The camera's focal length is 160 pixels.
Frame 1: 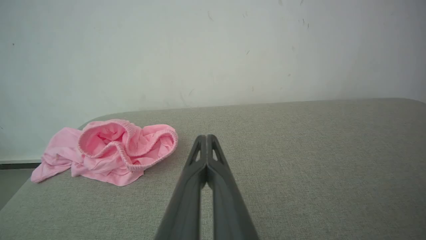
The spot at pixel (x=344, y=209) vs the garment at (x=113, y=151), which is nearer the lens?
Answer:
the spot at pixel (x=344, y=209)
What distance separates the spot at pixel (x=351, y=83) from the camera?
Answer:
0.60 m
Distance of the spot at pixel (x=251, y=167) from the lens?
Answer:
0.27 m
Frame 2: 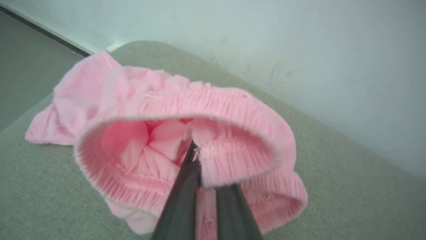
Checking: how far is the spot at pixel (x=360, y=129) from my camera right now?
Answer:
0.39 m
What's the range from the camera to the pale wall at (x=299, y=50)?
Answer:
0.33 m
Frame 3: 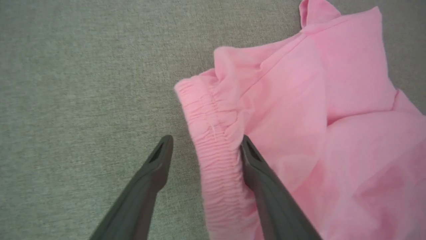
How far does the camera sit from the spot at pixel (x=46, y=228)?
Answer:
0.10 m
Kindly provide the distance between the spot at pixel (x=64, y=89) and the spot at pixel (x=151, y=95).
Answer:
0.06 m
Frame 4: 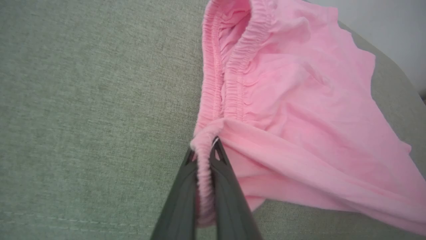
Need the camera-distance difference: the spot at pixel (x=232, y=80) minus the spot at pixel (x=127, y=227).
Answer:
0.04 m
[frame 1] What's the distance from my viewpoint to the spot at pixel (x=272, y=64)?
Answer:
0.56 m
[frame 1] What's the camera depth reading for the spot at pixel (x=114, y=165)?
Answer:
0.25 m
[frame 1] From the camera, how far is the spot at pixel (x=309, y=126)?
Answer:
0.36 m
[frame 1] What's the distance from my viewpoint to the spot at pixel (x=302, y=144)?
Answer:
0.31 m
